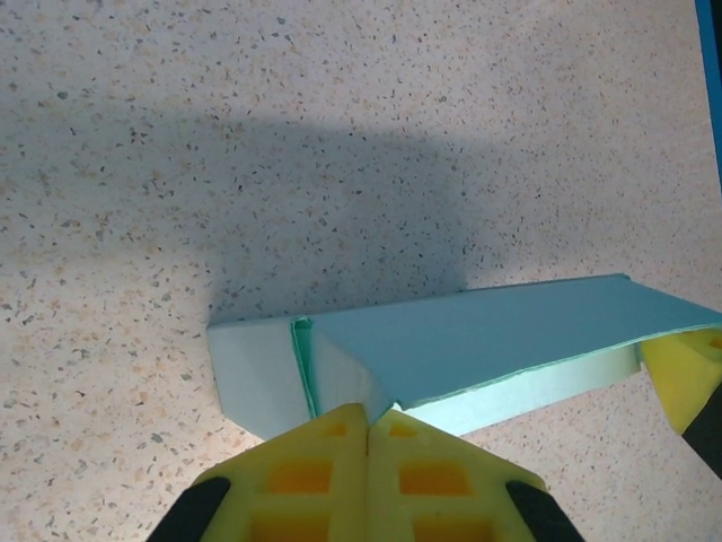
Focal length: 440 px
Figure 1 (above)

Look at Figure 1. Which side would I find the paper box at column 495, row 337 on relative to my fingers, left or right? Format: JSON {"answer": "right"}
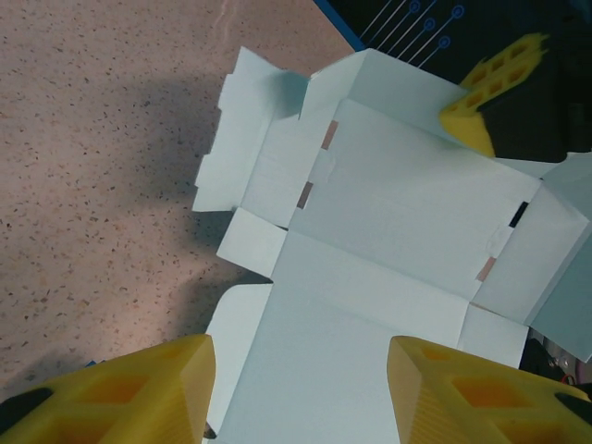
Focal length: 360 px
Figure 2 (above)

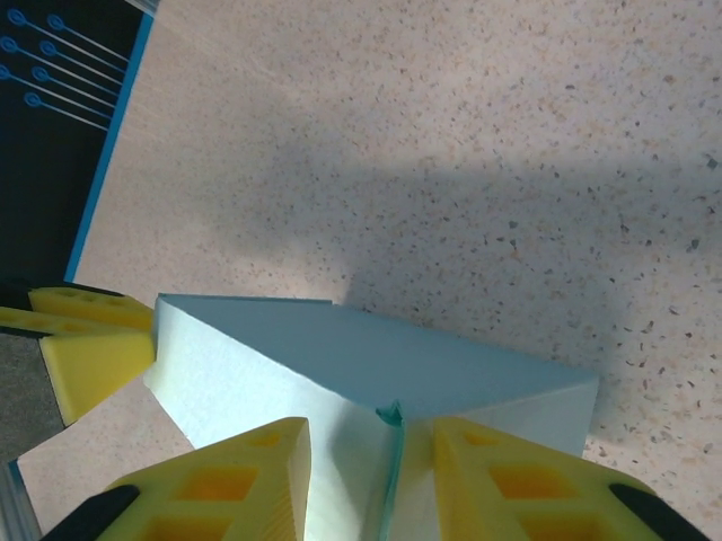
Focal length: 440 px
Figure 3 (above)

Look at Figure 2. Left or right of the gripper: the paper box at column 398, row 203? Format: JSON {"answer": "right"}
